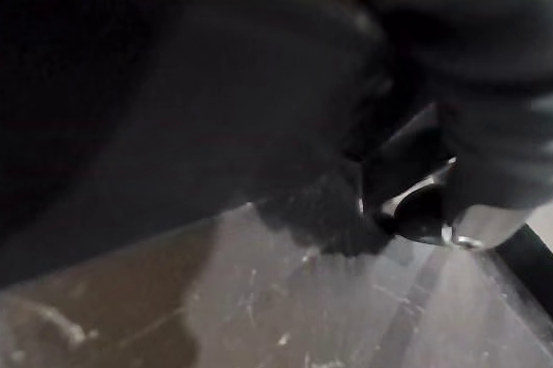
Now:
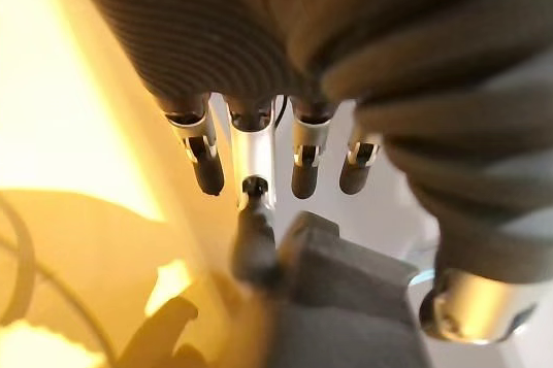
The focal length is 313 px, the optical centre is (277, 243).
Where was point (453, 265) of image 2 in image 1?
on the gripper
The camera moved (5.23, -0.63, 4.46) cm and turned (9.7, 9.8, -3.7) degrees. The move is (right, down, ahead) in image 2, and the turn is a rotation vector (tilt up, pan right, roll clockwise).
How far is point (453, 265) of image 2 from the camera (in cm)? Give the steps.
Match in image 1: it moves with the camera, so can't triangulate
Depth ≈ 7.3 cm
